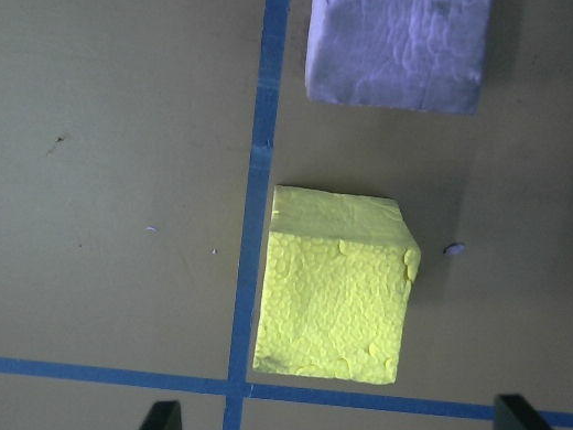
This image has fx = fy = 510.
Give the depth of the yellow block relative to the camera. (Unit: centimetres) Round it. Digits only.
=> 19
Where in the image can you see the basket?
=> no basket in view
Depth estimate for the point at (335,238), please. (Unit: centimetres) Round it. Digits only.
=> 19
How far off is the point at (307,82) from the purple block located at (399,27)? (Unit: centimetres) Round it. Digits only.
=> 3
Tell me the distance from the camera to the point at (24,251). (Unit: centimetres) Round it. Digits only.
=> 26
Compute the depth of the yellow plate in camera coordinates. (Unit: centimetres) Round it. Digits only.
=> not in view
